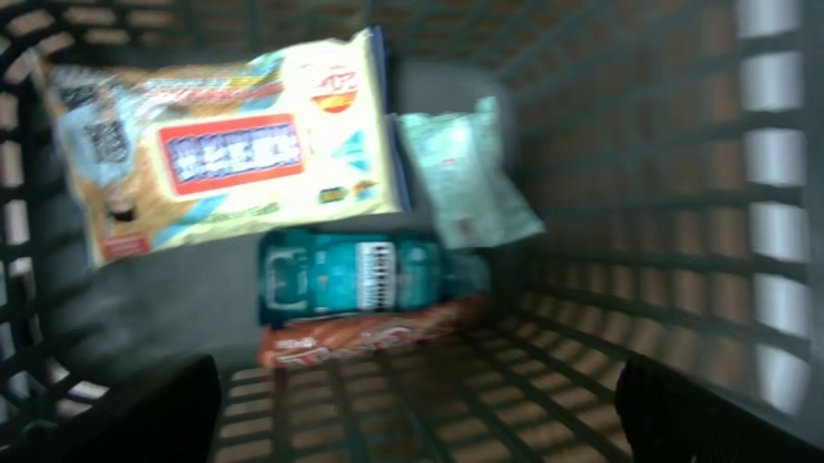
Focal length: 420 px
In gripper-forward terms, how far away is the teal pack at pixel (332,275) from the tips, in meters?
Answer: 0.184 meters ahead.
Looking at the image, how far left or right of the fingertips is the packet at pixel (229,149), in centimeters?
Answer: Approximately 11.9 centimeters left.
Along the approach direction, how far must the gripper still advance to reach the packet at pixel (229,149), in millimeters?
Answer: It's 194 millimeters.
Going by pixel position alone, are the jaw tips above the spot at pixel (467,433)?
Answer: Yes.
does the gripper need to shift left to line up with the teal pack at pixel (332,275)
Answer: Yes.
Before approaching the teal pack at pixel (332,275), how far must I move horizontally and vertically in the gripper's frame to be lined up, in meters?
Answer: Go 0.058 meters left and 0.087 meters down.
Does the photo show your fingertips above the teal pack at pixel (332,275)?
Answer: No.
